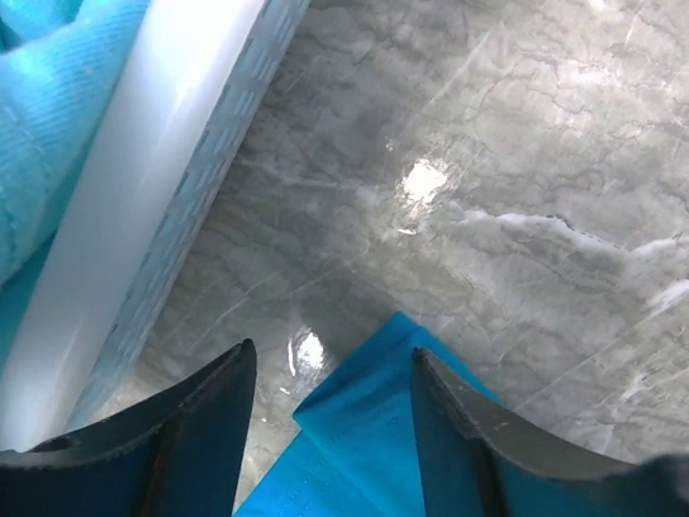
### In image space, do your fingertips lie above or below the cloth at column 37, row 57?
below

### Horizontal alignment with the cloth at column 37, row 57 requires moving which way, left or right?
left

